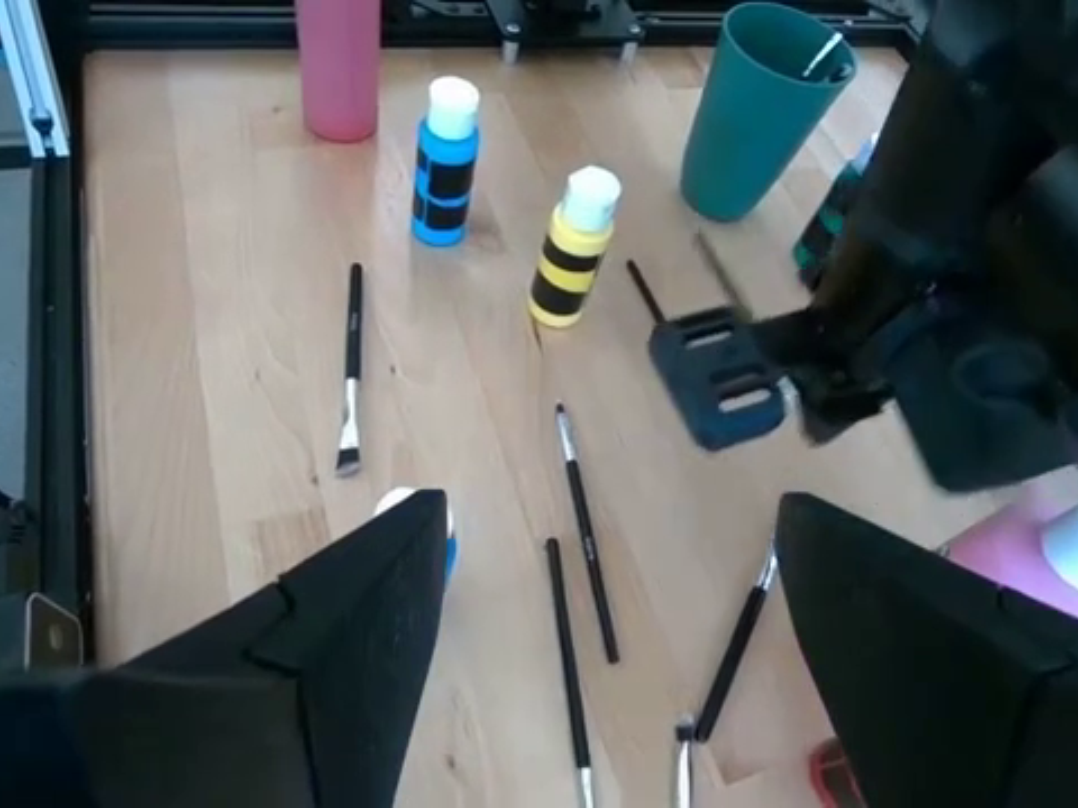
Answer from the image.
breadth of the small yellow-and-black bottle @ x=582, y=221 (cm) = 3.1
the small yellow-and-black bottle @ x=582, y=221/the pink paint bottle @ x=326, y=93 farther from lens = pink paint bottle
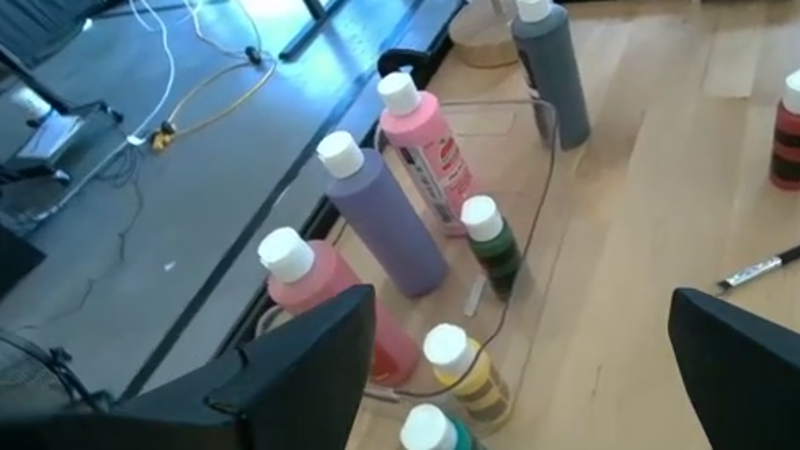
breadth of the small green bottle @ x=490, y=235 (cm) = 3.1
